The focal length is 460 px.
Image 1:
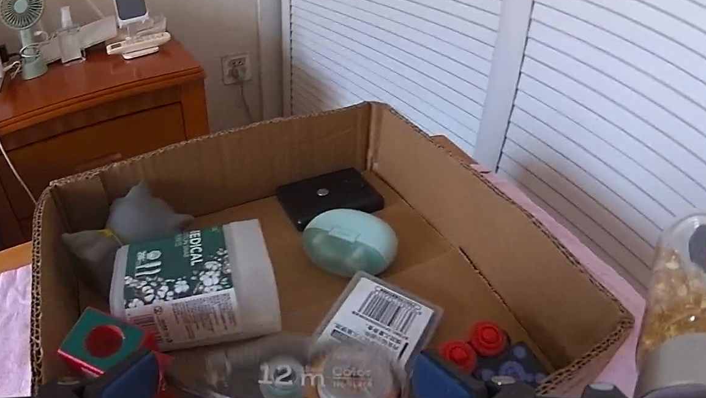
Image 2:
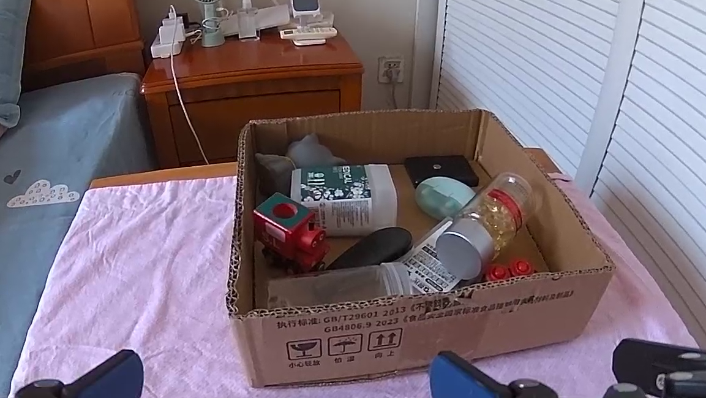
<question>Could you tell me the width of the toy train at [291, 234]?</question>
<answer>roughly 6.1 centimeters</answer>
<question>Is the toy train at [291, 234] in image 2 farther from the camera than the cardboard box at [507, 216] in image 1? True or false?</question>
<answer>true</answer>
